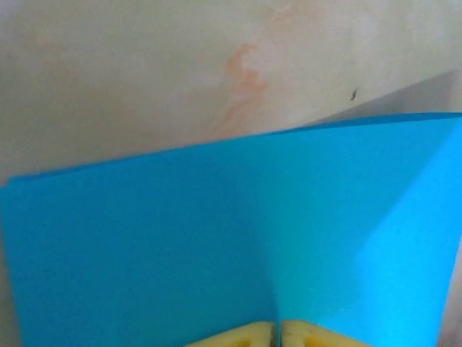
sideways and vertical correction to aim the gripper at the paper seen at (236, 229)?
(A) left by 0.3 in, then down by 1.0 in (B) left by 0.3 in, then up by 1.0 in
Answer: B
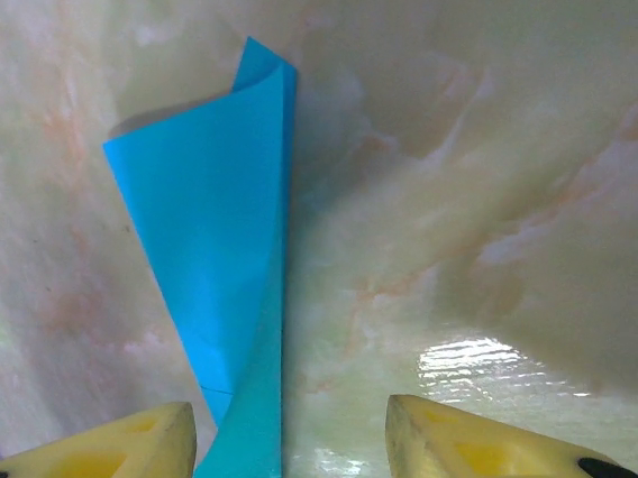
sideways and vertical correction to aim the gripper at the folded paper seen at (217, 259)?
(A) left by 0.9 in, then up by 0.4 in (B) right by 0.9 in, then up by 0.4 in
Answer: A
